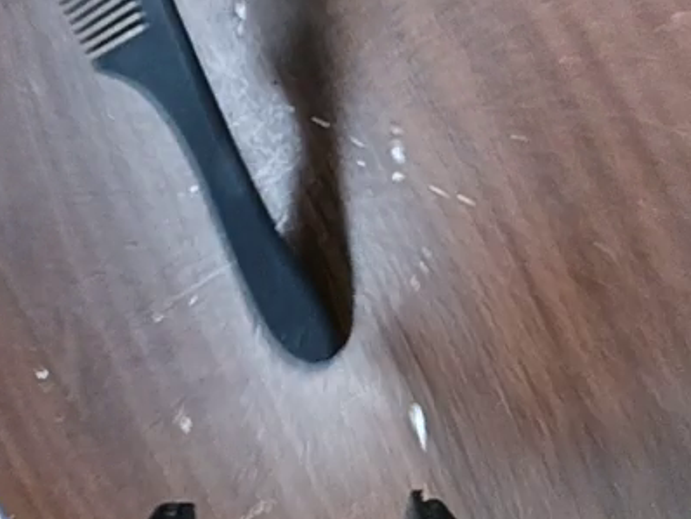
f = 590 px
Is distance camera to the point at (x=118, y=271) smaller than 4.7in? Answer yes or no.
no

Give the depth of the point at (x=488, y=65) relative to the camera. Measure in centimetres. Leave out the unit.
11.3

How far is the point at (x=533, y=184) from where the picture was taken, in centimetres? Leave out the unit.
11.5

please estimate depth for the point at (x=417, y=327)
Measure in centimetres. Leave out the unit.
12.9

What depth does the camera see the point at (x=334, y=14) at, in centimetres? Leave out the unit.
12.0

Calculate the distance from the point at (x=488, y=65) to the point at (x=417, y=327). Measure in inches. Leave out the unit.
2.3

